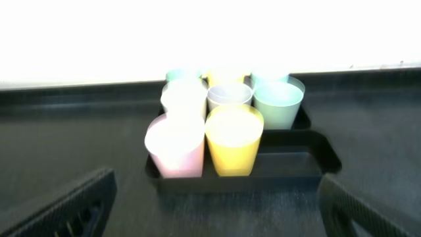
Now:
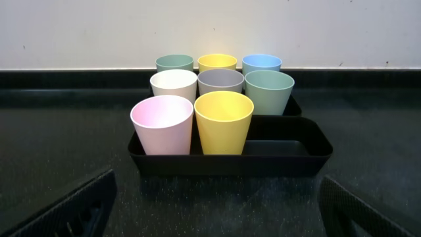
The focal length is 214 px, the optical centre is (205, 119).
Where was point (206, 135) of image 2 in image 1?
[217, 157]
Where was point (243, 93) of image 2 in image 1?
[252, 105]
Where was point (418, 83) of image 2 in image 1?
out of view
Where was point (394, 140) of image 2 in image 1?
[407, 148]
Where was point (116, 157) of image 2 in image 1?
[134, 175]
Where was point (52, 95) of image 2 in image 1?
[69, 110]
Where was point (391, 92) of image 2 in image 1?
[406, 91]
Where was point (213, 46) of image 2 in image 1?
[220, 55]
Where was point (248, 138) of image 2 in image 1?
[259, 153]
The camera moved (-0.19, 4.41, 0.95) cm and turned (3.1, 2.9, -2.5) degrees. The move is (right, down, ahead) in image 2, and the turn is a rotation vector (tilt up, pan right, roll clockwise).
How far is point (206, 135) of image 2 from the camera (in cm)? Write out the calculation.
In image 1: (217, 157)
Lens distortion: small
With the camera's turn undone = (217, 157) rotated by (-3.1, -2.9, 2.5) degrees = (204, 169)
Shift in y = 169 - 135 = 34 px
Pixels from centre = 169 - 119 = 50 px
Depth = (focal length * move down - pixels from centre * move ahead) / shift = (214 * 4.41 - 50 * 0.95) / 34 = (943.74 - 47.5) / 34 = 896.24 / 34 = 26.4 cm
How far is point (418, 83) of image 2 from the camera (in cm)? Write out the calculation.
In image 1: out of view, so can't triangulate
Depth by eye ≈ 47.0 cm
